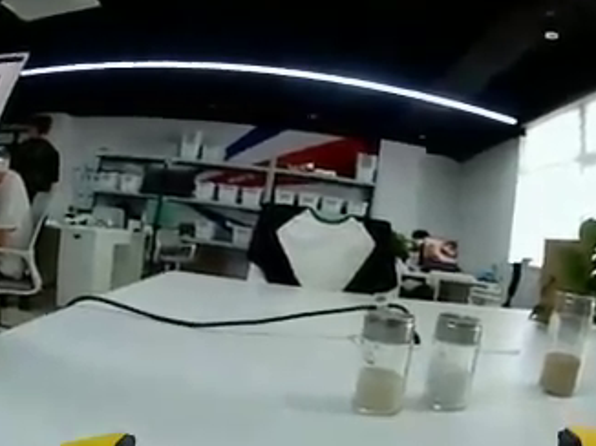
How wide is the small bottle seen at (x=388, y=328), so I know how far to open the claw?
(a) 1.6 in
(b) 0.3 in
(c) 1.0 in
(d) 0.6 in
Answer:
a
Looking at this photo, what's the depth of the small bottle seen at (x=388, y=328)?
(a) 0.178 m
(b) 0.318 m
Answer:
b
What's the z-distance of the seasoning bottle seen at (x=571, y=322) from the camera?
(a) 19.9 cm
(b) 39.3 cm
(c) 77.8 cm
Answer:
b
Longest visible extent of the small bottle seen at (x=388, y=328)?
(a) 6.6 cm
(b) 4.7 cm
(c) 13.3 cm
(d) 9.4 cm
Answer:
d
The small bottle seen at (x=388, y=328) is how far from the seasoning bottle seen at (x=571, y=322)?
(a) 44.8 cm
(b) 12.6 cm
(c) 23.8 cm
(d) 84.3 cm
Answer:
c
